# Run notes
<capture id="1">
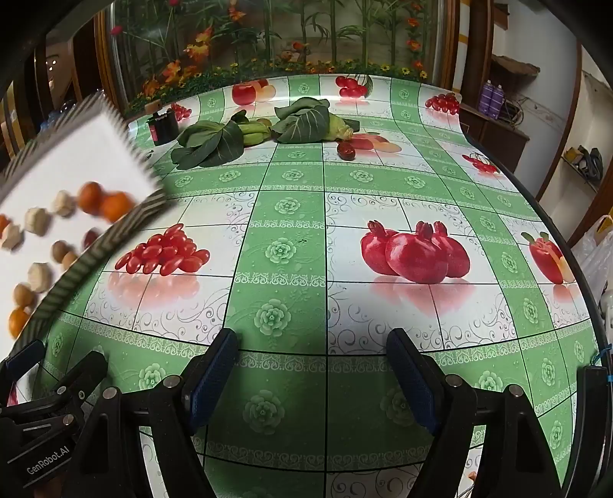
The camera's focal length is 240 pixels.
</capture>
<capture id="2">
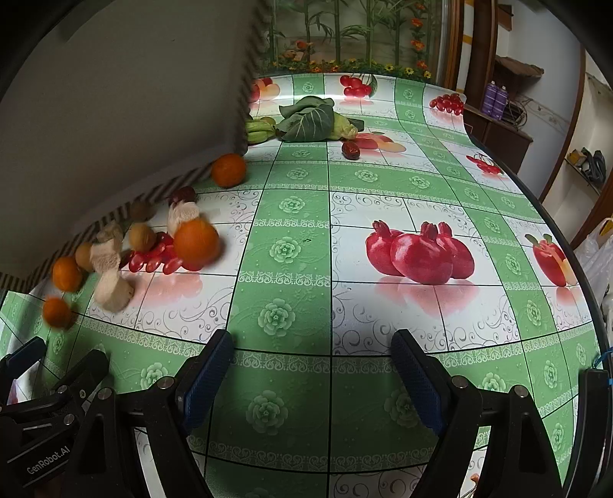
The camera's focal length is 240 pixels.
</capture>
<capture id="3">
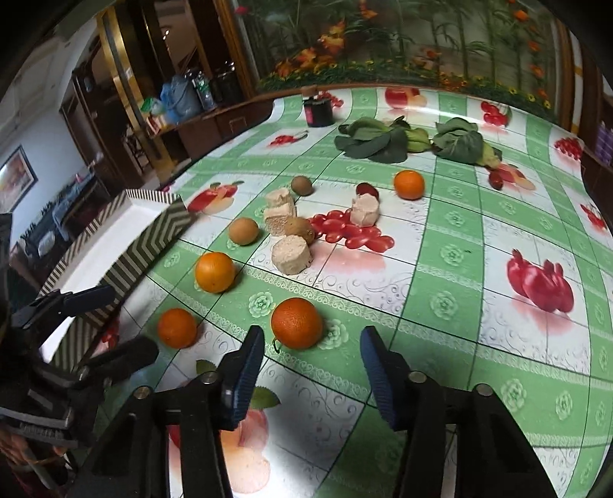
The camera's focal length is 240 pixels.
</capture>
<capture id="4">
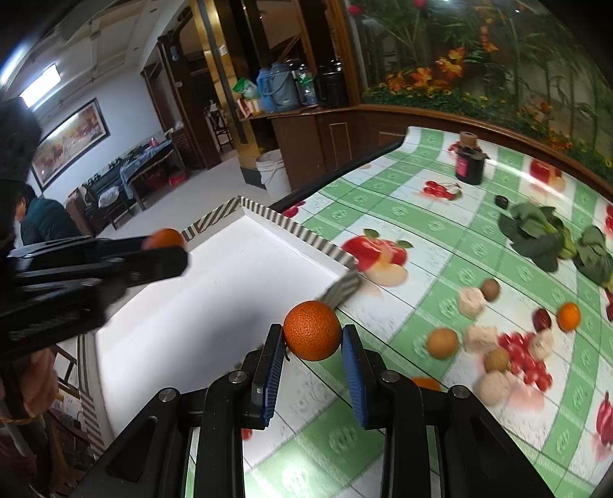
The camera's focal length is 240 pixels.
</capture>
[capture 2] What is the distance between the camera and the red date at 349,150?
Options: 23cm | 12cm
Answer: 23cm
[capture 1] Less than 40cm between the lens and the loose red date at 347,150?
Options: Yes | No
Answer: Yes
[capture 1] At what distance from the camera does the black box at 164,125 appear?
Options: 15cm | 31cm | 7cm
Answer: 31cm
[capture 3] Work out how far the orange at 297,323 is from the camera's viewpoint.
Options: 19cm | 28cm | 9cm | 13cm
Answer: 13cm
